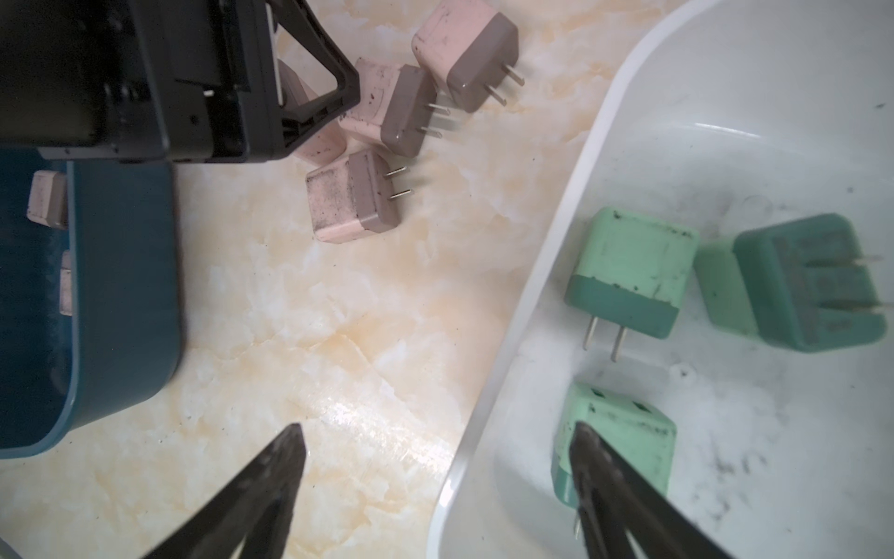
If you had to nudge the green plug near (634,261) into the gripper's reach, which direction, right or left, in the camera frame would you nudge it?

left

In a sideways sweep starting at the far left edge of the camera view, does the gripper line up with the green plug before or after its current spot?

after

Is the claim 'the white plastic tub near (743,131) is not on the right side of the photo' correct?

no

